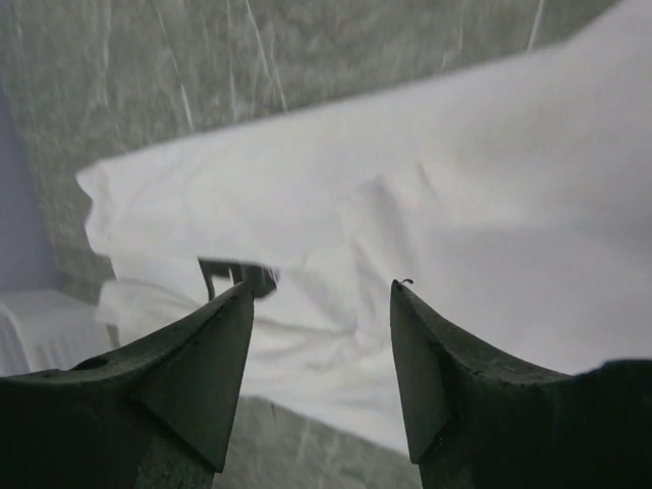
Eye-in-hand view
<question>Should the jaws be shifted right to match up with the white shirt @ [458, 183]? Answer yes or no.</question>
<answer>Yes</answer>
<question>In the direction the gripper is pointing, how far off is the white shirt @ [458, 183]? Say it as you would aloud.</question>
<answer>Three inches</answer>
